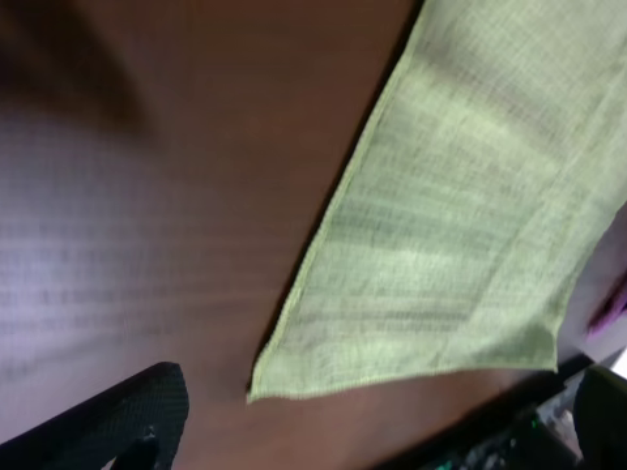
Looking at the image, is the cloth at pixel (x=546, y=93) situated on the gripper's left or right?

right

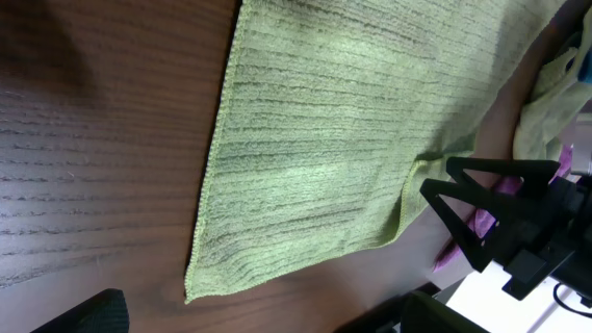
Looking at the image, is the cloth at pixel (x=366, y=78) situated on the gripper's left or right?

right

